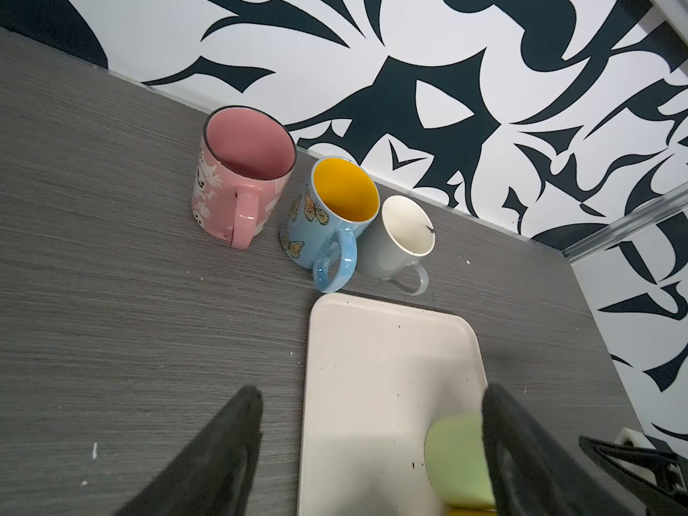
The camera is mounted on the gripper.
Is the blue butterfly mug at [309, 222] inside a full-height crop that spans from the image's left edge to the gripper? -> Yes
Scanning the camera image from right to left, does the pink mug at [248, 149] show up later than the gripper? -> Yes
